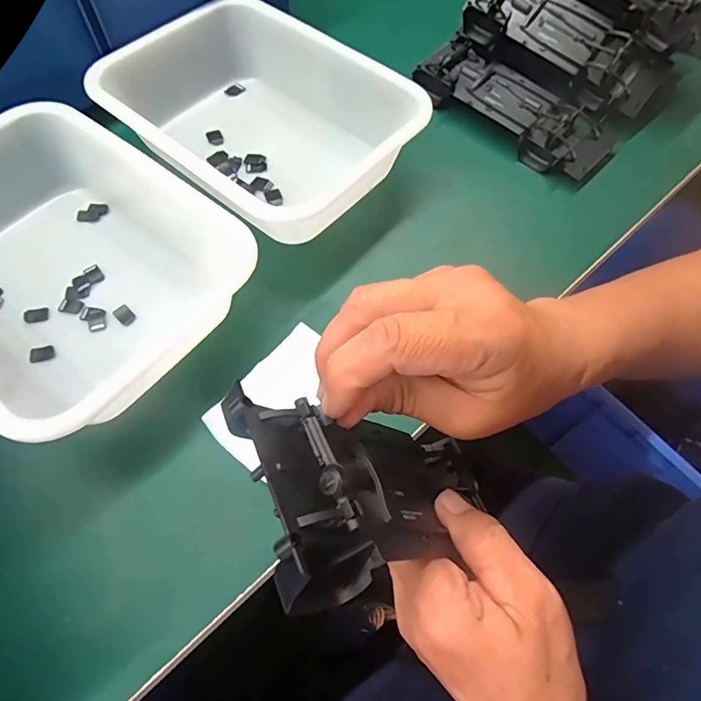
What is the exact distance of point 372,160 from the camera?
388mm

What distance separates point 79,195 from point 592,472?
863 millimetres

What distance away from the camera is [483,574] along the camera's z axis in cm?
20.5

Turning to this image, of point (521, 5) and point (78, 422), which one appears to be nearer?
point (78, 422)

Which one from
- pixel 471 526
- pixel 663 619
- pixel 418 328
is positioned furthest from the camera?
pixel 663 619

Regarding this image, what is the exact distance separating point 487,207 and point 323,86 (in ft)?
0.627

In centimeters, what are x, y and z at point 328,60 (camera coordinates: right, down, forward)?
(-1.9, -25.6, 42.7)

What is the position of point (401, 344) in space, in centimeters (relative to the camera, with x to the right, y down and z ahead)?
(1.8, -0.2, 16.9)

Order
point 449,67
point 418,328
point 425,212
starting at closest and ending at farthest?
point 418,328 → point 425,212 → point 449,67

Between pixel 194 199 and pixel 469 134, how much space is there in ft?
0.874

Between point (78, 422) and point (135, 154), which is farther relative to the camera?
point (135, 154)

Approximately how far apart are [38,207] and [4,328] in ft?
0.379

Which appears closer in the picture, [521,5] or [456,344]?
[456,344]

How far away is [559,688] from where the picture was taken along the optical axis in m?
0.186

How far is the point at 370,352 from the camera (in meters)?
0.172

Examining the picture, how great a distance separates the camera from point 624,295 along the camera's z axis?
0.252 meters

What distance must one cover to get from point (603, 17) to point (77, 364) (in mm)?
549

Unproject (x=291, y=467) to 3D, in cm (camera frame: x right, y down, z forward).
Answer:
(-1.9, 3.9, 15.8)

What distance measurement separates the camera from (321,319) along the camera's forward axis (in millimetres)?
358

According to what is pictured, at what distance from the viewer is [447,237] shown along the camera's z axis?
0.407 meters

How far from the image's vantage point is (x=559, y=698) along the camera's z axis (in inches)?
7.28

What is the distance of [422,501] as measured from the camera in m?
0.225

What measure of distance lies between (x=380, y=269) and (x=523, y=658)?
280mm
